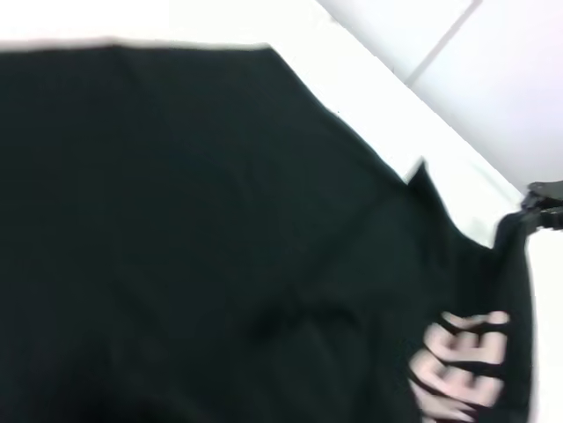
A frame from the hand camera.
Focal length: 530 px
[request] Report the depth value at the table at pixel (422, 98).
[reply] 89.3 cm
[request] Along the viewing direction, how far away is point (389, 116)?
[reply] 72.9 cm
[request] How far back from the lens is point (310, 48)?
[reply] 73.2 cm
